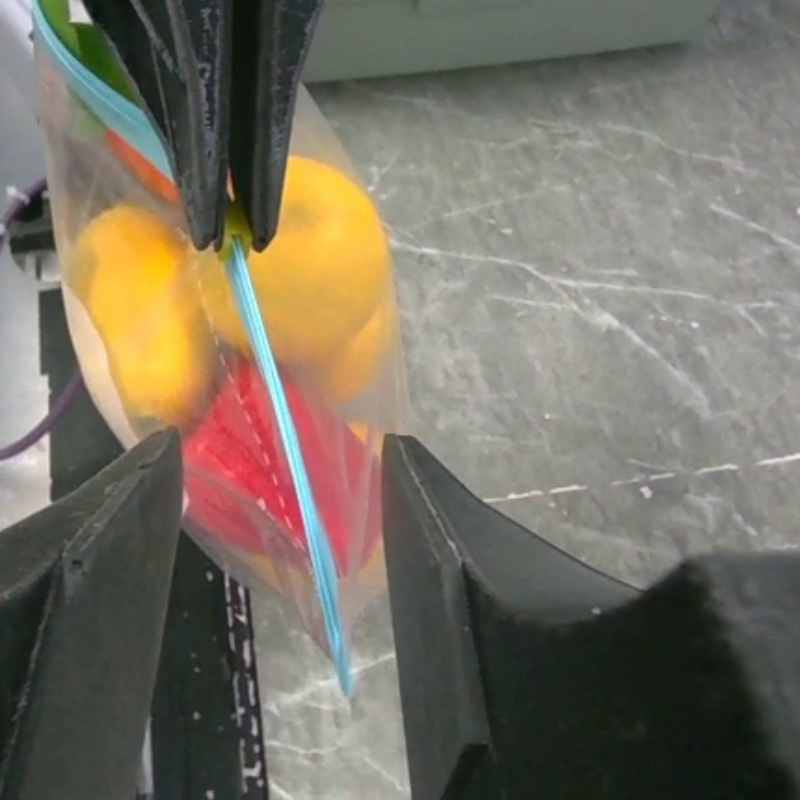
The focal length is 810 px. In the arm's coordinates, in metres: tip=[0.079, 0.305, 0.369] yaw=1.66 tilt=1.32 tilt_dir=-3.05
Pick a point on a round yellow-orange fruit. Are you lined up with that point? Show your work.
Round yellow-orange fruit: at (127, 265)
Where the gripper would land if lowered straight down: (325, 645)
Offset right in the picture: about -0.045 m
Offset up in the picture: about 0.064 m
Picture right, in the arm's axes = (cos(yaw), sin(yaw)) = (cos(1.66), sin(1.66)) = (-0.089, 0.996)
Picture up, in the arm's axes = (-sin(yaw), cos(yaw)) = (-0.996, -0.089)
Move = offset right * picture right + offset up * picture up = -0.045 * (-0.089, 0.996) + 0.064 * (-0.996, -0.089) = (-0.060, -0.051) m
Goal = tip + move = (0.079, 0.305) + (-0.060, -0.051) = (0.019, 0.254) m
Length of the move = sqrt((-0.060)^2 + (-0.051)^2) = 0.079 m
Lined up (within 0.02 m)? 0.079 >= 0.02, so no
